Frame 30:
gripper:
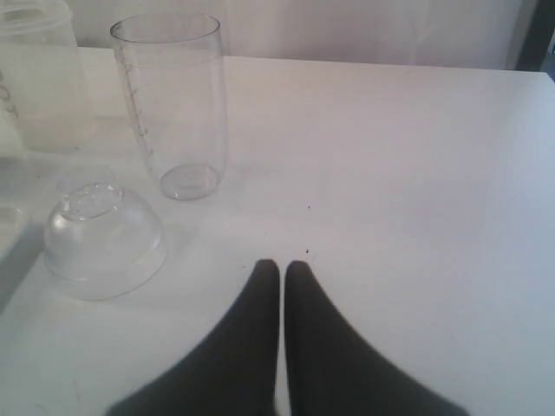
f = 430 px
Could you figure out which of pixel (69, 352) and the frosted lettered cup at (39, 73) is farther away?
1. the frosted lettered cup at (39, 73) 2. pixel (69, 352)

1.

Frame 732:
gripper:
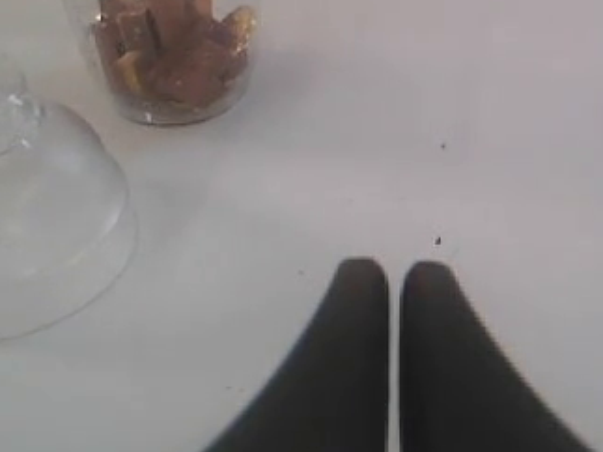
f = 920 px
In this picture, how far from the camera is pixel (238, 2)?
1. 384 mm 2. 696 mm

1.

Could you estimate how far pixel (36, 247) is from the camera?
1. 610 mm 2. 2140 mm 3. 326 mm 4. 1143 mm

3.

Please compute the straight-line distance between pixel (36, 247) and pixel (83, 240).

17 mm.

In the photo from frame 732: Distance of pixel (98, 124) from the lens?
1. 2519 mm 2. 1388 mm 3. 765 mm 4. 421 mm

4.

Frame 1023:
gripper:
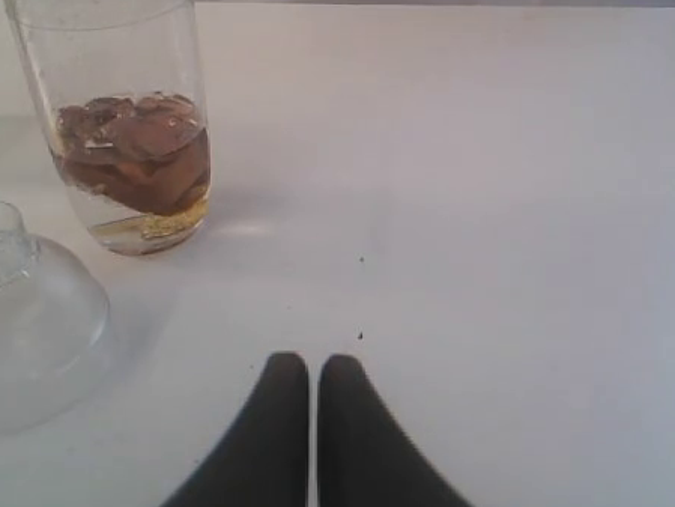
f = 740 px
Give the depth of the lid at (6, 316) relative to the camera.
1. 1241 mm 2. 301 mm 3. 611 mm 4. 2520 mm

2.

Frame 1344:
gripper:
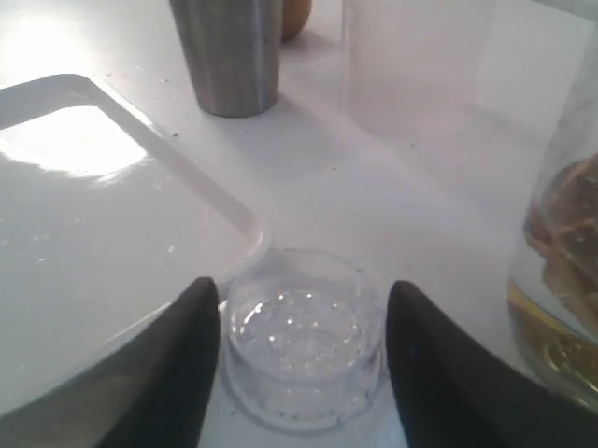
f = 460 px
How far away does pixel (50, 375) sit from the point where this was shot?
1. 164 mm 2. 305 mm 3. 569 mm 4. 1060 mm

1.

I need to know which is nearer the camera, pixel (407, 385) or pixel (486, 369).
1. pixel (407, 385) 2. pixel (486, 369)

2.

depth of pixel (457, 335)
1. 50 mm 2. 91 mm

2.

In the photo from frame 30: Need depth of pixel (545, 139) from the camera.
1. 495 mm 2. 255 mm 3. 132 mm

1.

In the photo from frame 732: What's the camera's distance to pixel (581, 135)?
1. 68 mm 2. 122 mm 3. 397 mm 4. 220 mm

3.

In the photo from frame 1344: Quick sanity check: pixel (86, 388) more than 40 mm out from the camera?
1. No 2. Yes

2.

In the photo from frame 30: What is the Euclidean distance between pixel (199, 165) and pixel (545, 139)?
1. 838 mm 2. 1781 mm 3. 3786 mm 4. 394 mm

4.

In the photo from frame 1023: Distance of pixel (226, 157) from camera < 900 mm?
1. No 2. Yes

2.

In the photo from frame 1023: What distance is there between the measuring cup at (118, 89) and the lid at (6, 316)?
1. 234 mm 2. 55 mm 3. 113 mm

3.

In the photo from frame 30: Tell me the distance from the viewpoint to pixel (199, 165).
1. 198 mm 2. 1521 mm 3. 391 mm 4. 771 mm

3.

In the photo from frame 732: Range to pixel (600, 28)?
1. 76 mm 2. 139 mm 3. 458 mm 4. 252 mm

3.

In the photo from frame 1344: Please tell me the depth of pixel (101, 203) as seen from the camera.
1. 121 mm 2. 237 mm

2.

